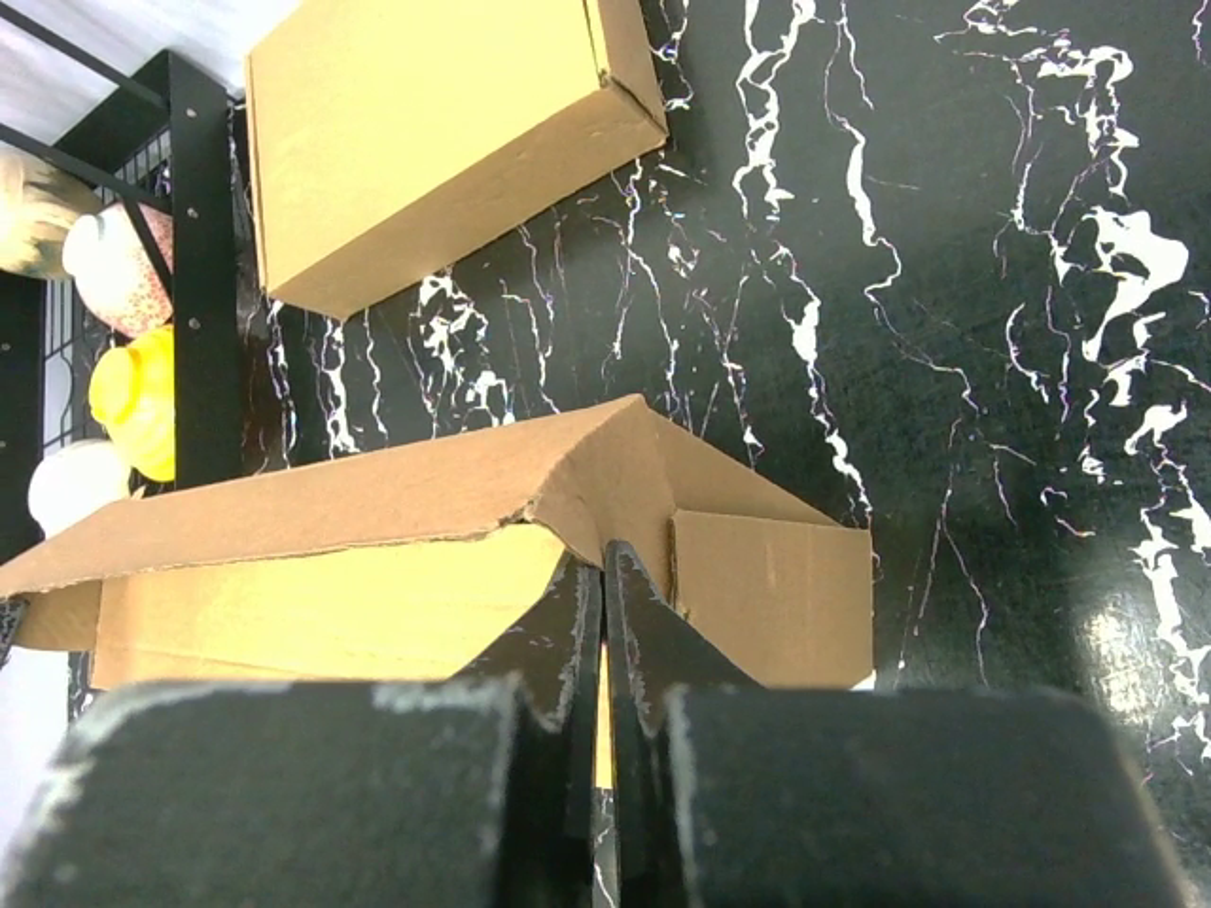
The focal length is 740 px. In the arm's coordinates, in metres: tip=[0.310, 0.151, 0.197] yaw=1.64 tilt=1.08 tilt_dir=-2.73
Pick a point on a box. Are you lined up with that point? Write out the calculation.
Box: at (419, 127)
Going straight down, the gripper lands at: (854, 551)
Error right in the image ≈ -0.204 m
Error up in the image ≈ 0.227 m
Image right, in the arm's axes = (cos(yaw), sin(yaw)) = (cos(1.64), sin(1.64)) = (-0.069, 0.998)
Image up, in the arm's axes = (-sin(yaw), cos(yaw)) = (-0.998, -0.069)
Move = error right · image right + error up · image up = -0.204 · (-0.069, 0.998) + 0.227 · (-0.998, -0.069) = (-0.212, -0.219) m
Target = tip + move = (0.310, 0.151) + (-0.212, -0.219) = (0.098, -0.068) m
Length of the move = √((-0.212)² + (-0.219)²) = 0.305 m
Lined up (within 0.02 m)? 0.305 ≥ 0.02, so no
